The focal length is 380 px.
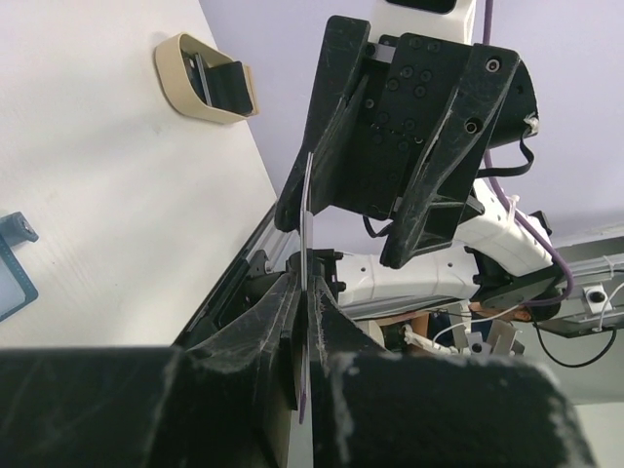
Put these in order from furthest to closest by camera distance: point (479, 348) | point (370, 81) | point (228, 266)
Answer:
1. point (479, 348)
2. point (228, 266)
3. point (370, 81)

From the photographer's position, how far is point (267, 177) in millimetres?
764

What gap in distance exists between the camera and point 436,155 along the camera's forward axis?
169 millimetres

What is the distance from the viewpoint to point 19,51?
31.4 cm

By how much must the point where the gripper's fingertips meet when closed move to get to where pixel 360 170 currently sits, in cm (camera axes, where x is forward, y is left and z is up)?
(6.6, -2.9, 5.4)

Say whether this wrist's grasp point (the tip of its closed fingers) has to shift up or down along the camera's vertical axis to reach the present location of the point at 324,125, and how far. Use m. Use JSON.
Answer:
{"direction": "up", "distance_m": 0.067}

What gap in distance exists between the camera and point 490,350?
0.87 metres

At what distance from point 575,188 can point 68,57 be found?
85.2 centimetres

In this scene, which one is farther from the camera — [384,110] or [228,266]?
[228,266]

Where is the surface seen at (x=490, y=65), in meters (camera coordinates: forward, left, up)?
(0.178, -0.082, 0.081)

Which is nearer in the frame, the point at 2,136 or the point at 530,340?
the point at 2,136

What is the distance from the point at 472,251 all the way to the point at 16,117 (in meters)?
0.51

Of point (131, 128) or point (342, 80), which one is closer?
point (342, 80)

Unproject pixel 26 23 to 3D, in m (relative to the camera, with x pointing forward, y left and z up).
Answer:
(0.327, 0.250, 0.184)

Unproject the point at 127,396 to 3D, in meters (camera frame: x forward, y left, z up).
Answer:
(0.031, 0.016, -0.013)

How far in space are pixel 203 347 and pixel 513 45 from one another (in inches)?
29.64

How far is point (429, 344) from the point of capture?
56.73 inches

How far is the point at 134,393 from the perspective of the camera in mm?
31

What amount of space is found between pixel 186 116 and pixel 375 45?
1.329 ft

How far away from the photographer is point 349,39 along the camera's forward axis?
0.19 metres

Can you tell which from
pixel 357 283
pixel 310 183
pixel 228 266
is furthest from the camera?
pixel 228 266

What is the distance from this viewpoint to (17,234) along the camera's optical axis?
27.4cm

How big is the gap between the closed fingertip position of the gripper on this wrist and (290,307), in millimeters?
42

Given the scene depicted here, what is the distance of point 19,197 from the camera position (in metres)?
0.29

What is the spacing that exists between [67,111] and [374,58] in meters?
0.30

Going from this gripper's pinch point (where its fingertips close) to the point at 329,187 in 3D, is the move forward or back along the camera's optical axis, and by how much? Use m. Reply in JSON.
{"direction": "forward", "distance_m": 0.049}

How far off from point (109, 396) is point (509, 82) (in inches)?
7.80
